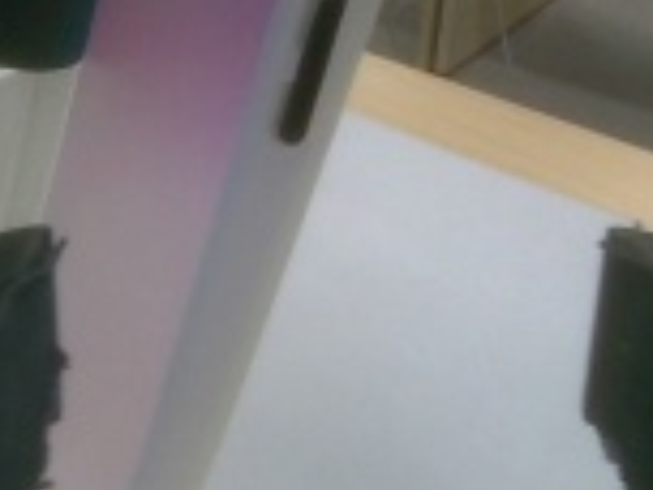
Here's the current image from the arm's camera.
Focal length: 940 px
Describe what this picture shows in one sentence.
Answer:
A blurry close-up from a gripper camera shows a pale, flat object with a pink-purple area and a dark slot or strip, next to a plain white surface with a light wood-coloured edge, with dark gripper parts at the sides.
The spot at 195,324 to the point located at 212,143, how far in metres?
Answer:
Roughly 0.020m.
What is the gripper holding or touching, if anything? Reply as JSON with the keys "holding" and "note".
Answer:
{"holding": "unclear", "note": "A pale object with a pink-purple area is close to the gripper's left side, but contact can't be confirmed."}
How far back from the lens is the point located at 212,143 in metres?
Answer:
Roughly 0.100m.
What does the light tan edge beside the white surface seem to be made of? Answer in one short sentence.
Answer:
It looks like wood or a wood-look material.
